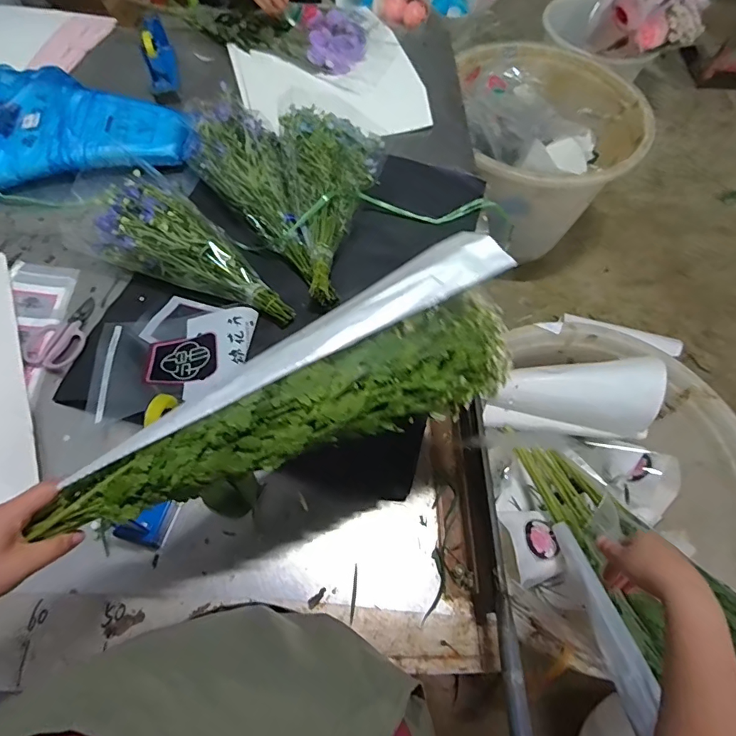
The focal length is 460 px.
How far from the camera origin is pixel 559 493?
1.131 meters

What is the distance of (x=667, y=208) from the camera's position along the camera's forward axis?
208.4 centimetres

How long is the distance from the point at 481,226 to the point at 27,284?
91.6 centimetres

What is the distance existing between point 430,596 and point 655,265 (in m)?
1.792

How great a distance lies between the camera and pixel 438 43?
1.347m

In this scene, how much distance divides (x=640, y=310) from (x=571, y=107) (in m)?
0.831

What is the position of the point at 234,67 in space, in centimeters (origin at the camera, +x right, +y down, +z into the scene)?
(-36.0, -81.0, 125.1)

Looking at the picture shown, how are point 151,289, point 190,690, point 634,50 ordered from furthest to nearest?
point 634,50
point 151,289
point 190,690

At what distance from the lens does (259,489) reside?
71.1 centimetres

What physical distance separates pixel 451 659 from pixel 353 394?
42.6 cm

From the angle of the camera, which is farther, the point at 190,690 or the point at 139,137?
the point at 139,137

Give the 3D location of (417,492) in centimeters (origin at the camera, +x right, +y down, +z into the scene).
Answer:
(7.8, 19.7, 73.2)

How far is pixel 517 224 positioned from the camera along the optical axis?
1572 mm

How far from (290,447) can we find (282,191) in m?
0.659

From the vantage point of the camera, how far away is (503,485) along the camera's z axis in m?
1.144

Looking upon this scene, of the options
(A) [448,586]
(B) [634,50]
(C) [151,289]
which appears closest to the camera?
(A) [448,586]

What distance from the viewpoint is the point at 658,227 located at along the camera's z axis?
2088 millimetres

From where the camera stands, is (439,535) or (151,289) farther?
(151,289)

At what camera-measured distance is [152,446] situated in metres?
0.426

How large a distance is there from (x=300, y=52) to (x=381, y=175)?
1.598 feet

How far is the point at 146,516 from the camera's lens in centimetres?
65.0

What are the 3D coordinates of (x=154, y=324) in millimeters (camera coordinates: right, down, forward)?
(-395, -80, 859)

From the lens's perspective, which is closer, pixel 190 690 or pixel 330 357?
pixel 190 690
